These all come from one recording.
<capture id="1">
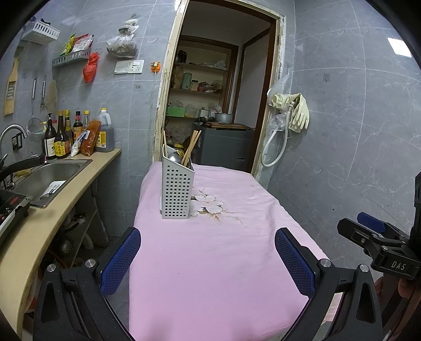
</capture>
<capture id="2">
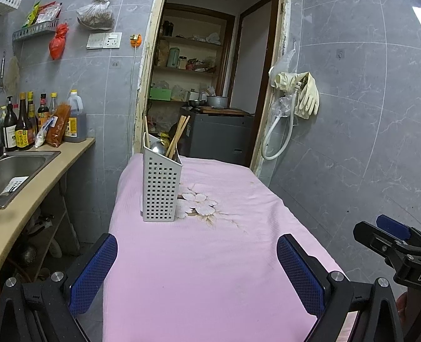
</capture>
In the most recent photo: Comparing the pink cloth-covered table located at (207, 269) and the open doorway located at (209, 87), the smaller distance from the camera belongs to the pink cloth-covered table.
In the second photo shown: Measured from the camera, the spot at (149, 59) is 79 cm away.
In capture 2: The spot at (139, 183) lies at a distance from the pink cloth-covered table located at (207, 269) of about 31 cm.
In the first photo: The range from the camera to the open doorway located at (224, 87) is 198 cm.
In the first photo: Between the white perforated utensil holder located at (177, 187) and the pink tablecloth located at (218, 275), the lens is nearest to the pink tablecloth.
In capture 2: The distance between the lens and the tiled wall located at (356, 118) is 61 cm.
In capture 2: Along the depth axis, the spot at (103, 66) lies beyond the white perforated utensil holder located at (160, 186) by 35 cm.
